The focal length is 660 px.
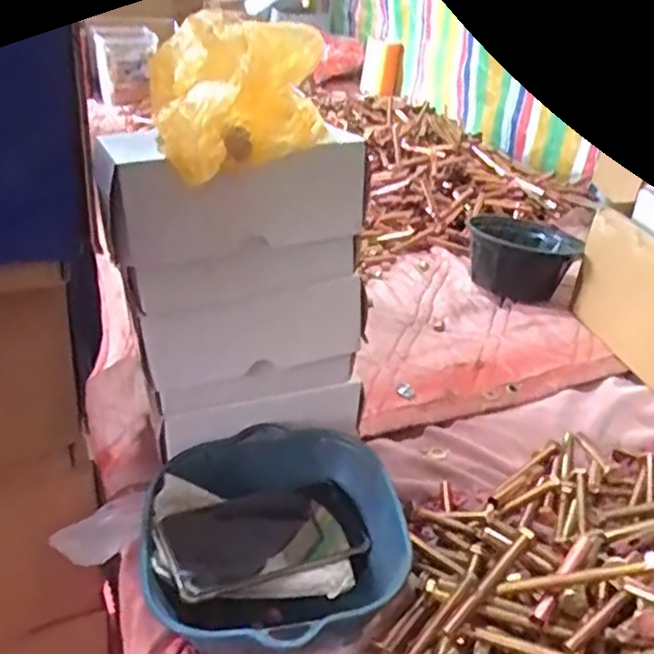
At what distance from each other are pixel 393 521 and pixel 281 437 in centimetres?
12.8

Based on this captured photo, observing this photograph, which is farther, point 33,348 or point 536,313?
point 536,313

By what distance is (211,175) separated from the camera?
16.00 inches

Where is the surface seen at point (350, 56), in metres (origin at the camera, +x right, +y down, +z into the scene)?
(0.067, -0.785, 1.937)

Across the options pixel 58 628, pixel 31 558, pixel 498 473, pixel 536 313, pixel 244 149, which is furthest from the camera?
pixel 536 313

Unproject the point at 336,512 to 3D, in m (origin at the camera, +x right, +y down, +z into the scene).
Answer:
(0.009, 0.167, 0.594)

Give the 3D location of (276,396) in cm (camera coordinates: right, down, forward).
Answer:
(-4.2, 5.8, 55.5)

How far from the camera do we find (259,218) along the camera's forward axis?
1.526ft

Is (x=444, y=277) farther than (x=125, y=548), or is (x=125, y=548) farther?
(x=444, y=277)

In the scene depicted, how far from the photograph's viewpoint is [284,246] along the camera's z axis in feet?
1.610

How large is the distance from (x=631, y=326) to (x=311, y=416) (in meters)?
0.438

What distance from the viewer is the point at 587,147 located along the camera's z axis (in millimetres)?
1308

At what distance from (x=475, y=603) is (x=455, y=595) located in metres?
0.014

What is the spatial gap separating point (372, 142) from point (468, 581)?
88.7cm

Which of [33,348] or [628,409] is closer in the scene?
[33,348]

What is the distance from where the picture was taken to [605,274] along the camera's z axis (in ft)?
2.744

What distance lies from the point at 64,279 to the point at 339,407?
276 mm

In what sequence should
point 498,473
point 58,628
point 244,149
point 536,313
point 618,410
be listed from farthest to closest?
point 536,313
point 618,410
point 498,473
point 58,628
point 244,149

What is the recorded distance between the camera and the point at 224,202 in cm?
44.1

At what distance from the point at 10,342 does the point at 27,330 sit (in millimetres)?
16

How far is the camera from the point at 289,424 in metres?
0.580

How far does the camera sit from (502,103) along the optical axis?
1.490 m

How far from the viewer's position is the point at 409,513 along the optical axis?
21.08 inches
